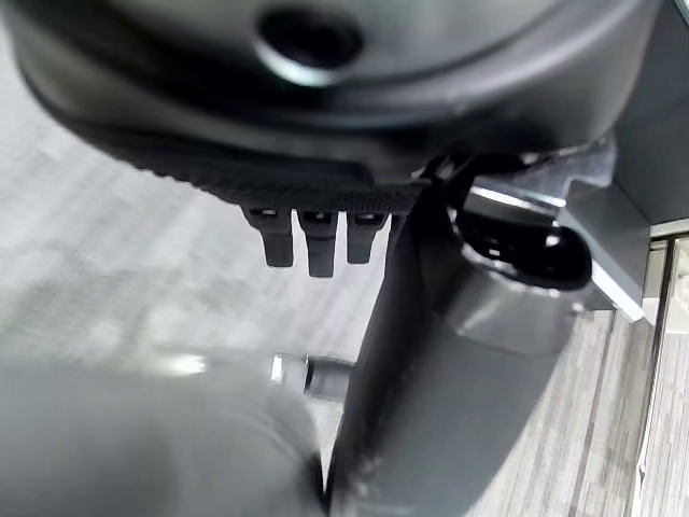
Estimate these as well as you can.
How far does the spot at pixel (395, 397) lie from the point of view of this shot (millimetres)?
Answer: 72 mm.
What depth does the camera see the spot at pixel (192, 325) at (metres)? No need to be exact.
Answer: 0.56 m.
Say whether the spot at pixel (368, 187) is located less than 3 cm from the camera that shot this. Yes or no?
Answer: No.
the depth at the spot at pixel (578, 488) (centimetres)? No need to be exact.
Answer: 105 cm.
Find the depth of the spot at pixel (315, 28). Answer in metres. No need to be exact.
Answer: 0.05 m.
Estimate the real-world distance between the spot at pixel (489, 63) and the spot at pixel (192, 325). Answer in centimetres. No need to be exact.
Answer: 61 cm.
